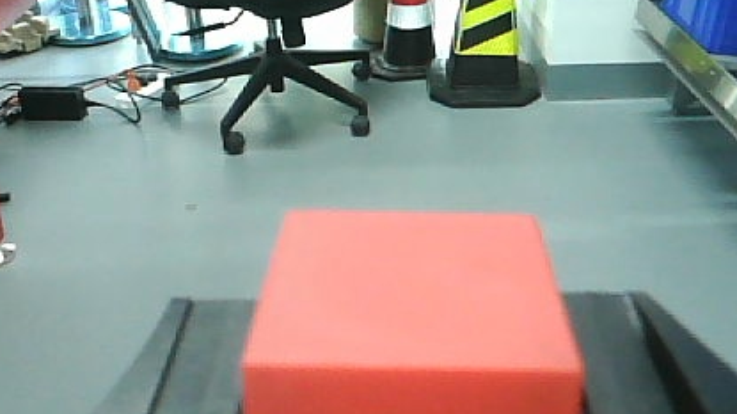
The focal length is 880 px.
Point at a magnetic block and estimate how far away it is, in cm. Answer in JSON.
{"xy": [416, 366], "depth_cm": 8.1}
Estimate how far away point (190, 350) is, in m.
0.092
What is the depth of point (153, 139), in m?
2.446
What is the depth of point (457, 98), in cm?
258.7
